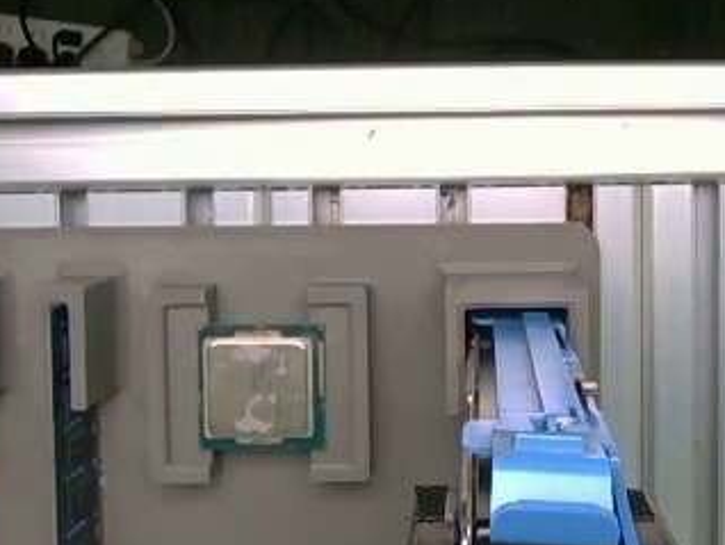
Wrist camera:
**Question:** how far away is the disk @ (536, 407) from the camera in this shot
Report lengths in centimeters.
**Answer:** Somewhere near 16.4 centimeters.

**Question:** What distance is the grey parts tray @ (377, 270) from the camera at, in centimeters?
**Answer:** 27.9 centimeters, roughly.

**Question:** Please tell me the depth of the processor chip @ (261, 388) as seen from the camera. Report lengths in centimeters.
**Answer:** It's roughly 27.7 centimeters from the lens.

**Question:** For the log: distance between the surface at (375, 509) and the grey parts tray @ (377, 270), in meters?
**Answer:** Best guess: 0.075 meters.

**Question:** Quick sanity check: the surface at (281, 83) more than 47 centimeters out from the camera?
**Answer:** No

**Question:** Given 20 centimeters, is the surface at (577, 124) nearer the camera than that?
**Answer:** No

